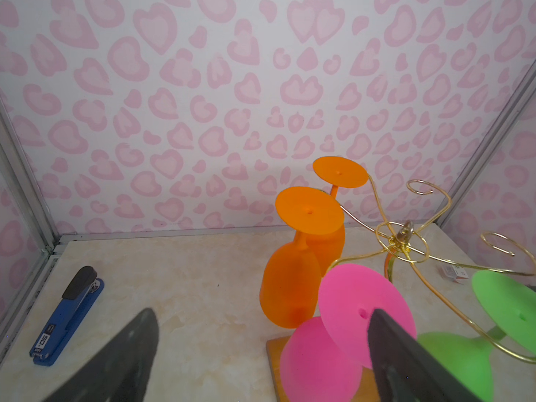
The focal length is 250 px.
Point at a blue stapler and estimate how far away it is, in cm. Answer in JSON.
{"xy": [66, 321], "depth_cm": 43.5}
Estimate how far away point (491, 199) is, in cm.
73.5
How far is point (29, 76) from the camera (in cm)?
44.4
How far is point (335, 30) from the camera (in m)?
0.505
